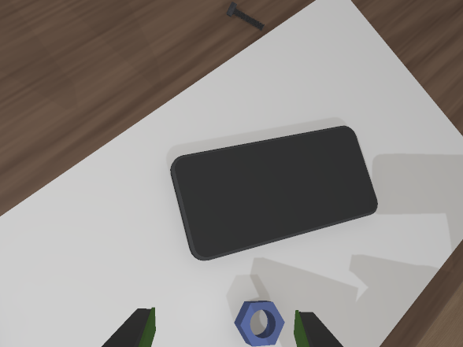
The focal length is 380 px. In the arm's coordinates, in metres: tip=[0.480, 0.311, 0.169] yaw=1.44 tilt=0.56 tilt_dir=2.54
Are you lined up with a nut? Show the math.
Nut: at (270, 328)
Where the gripper would land: (180, 301)
Error right in the picture: about 0.058 m
Error up in the picture: about -0.017 m
Picture right, in the arm's axes = (cos(yaw), sin(yaw)) = (cos(1.44), sin(1.44)) = (0.130, 0.991)
Picture up, in the arm's axes = (-sin(yaw), cos(yaw)) = (-0.991, 0.130)
Move = error right * picture right + error up * picture up = 0.058 * (0.130, 0.991) + (-0.017) * (-0.991, 0.130) = (0.024, 0.055) m
New position = tip + move = (0.480, 0.311) + (0.024, 0.055) = (0.504, 0.366) m
Distance to move = sqrt(0.024^2 + 0.055^2) = 0.060 m
Lined up (within 0.02 m)? 0.060 >= 0.02, so no
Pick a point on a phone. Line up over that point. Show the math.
Phone: at (271, 190)
Where the gripper would land: (180, 301)
Error right in the picture: about 0.059 m
Error up in the picture: about 0.073 m
Picture right, in the arm's axes = (cos(yaw), sin(yaw)) = (cos(1.44), sin(1.44)) = (0.130, 0.991)
Picture up, in the arm's axes = (-sin(yaw), cos(yaw)) = (-0.991, 0.130)
Move = error right * picture right + error up * picture up = 0.059 * (0.130, 0.991) + 0.073 * (-0.991, 0.130) = (-0.065, 0.068) m
New position = tip + move = (0.480, 0.311) + (-0.065, 0.068) = (0.415, 0.379) m
Distance to move = sqrt((-0.065)^2 + 0.068^2) = 0.094 m
Lined up before the move (within 0.02 m)? 0.094 >= 0.02, so no
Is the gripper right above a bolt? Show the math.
Bolt: at (243, 16)
Where the gripper would land: (180, 301)
Error right in the picture: about 0.039 m
Error up in the picture: about 0.209 m
Picture right, in the arm's axes = (cos(yaw), sin(yaw)) = (cos(1.44), sin(1.44)) = (0.130, 0.991)
Picture up, in the arm's axes = (-sin(yaw), cos(yaw)) = (-0.991, 0.130)
Move = error right * picture right + error up * picture up = 0.039 * (0.130, 0.991) + 0.209 * (-0.991, 0.130) = (-0.202, 0.066) m
New position = tip + move = (0.480, 0.311) + (-0.202, 0.066) = (0.278, 0.377) m
Distance to move = sqrt((-0.202)^2 + 0.066^2) = 0.213 m
Lined up (within 0.02 m)? 0.213 >= 0.02, so no
